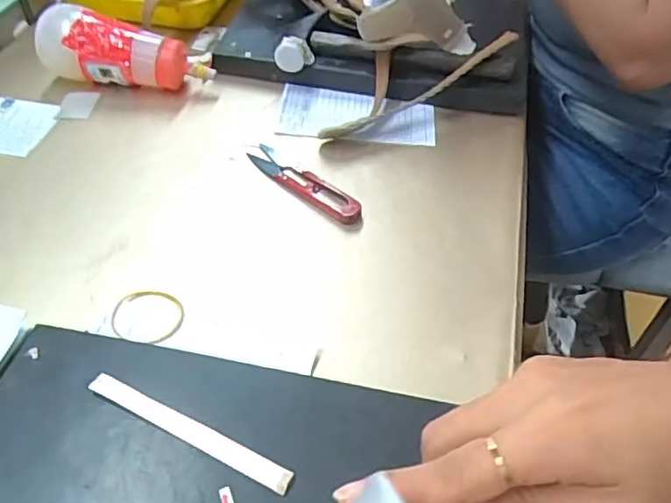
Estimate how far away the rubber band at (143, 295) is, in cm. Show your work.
Opposite edges: (110, 317), (185, 317)
Actual span: about 4.9 cm
Apparent span = 185 - 110 = 75 px
Focal length: about 600 px
Distance = focal length * actual span / apparent span = 600 * 4.9 / 75 = 39.2 cm
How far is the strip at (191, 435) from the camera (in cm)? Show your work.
Opposite edges: (93, 380), (289, 485)
Actual span: about 11.7 cm
Apparent span = sqrt((289 - 93)^2 + (485 - 380)^2) = 222 px
Distance = focal length * actual span / apparent span = 600 * 11.7 / 222 = 31.6 cm
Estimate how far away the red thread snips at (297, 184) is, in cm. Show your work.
Opposite edges: (247, 153), (358, 222)
Actual span: about 10.5 cm
Apparent span = sqrt((358 - 247)^2 + (222 - 153)^2) = 131 px
Distance = focal length * actual span / apparent span = 600 * 10.5 / 131 = 48.1 cm
